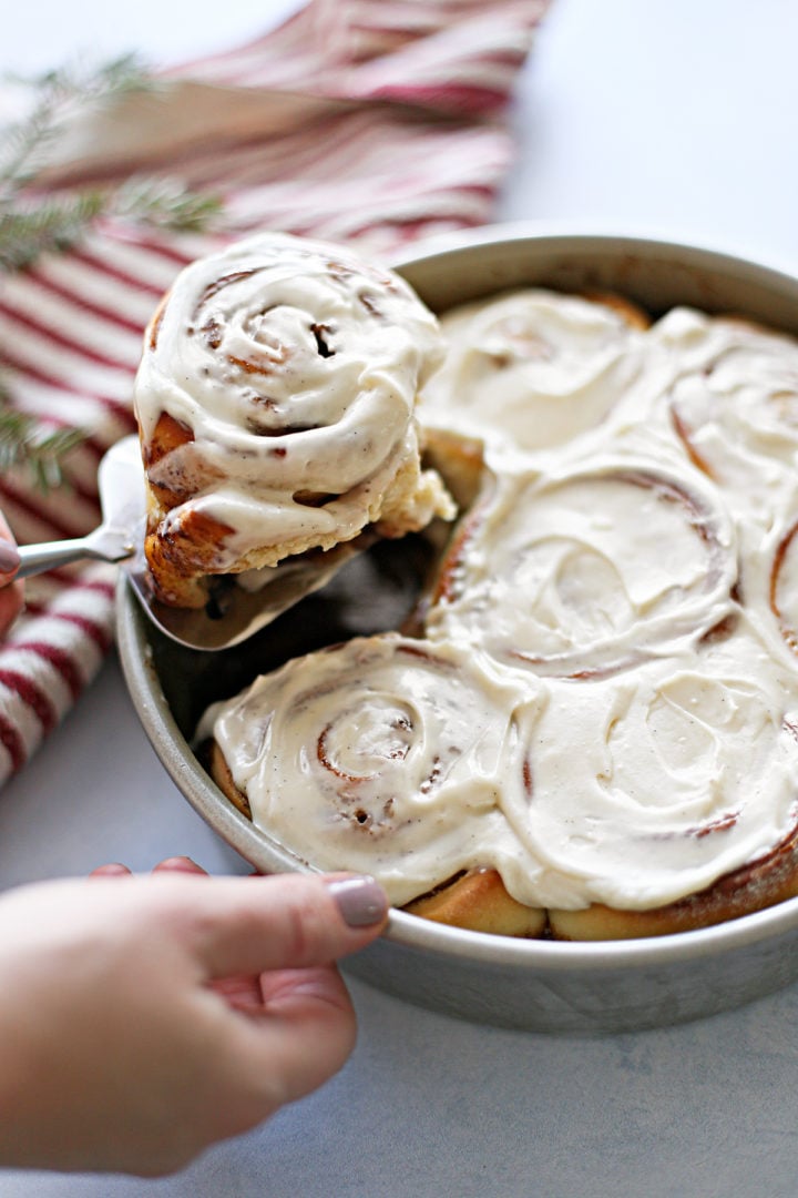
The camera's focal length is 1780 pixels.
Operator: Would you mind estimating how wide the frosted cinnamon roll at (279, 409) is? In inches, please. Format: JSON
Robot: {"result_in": 3.2}
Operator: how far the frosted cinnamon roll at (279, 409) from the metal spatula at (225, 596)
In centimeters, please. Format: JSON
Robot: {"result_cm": 6.4}
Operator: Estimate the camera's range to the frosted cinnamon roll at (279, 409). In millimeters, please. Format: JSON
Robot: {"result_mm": 424}
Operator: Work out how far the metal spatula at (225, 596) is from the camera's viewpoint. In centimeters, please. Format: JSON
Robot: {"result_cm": 46.6}
